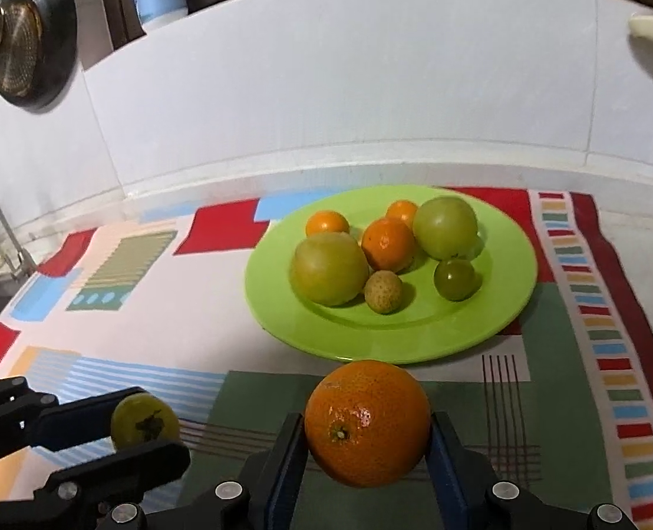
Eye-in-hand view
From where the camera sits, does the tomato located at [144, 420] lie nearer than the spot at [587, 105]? Yes.
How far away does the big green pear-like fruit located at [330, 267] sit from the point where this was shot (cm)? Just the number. 22.8
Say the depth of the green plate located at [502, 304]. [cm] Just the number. 20.6
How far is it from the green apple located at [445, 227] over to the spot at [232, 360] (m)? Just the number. 0.174
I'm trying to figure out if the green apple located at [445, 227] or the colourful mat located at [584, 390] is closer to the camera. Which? colourful mat
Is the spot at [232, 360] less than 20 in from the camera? Yes.
